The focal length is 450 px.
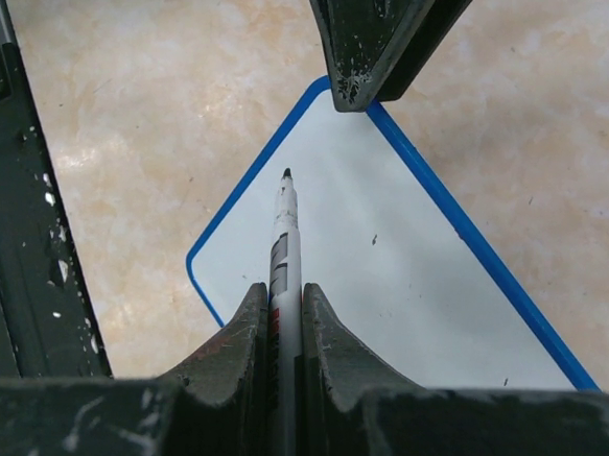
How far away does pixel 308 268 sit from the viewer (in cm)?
24.5

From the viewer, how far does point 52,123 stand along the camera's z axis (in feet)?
1.25

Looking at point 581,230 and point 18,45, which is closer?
point 581,230

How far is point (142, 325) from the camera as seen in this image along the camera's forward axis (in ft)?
1.17

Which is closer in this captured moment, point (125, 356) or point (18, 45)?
point (125, 356)

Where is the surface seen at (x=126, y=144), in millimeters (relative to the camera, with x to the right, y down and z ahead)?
(-149, -70, 376)

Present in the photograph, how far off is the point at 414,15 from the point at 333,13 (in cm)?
2.9

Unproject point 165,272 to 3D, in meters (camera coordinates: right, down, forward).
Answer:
(-0.112, 0.036, 0.362)

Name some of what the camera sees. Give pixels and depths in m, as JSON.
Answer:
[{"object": "white marker", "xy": [285, 243], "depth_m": 0.147}]

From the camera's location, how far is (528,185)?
1.193 ft

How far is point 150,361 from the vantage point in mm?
353

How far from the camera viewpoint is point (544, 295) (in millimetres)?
353

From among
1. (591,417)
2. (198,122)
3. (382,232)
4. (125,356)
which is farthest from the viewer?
(198,122)

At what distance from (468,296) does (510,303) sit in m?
0.02

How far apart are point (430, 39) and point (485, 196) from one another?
0.22 meters

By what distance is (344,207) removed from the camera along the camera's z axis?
0.21m

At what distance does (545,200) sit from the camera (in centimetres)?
36.2

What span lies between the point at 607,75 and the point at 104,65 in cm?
42.4
